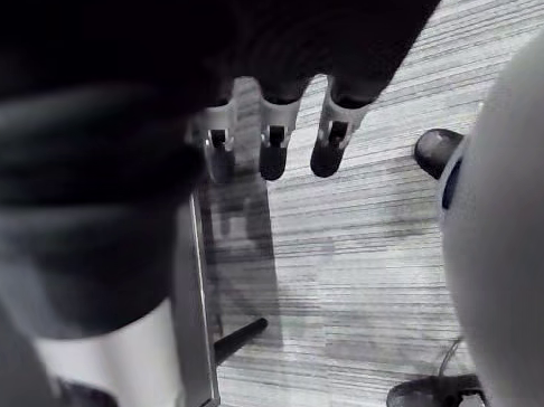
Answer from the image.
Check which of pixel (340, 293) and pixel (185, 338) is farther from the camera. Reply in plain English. It would be pixel (340, 293).
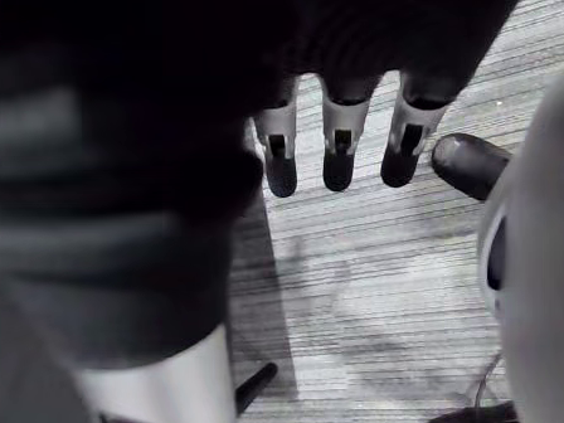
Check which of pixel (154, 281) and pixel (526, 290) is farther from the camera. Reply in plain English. It would be pixel (526, 290).
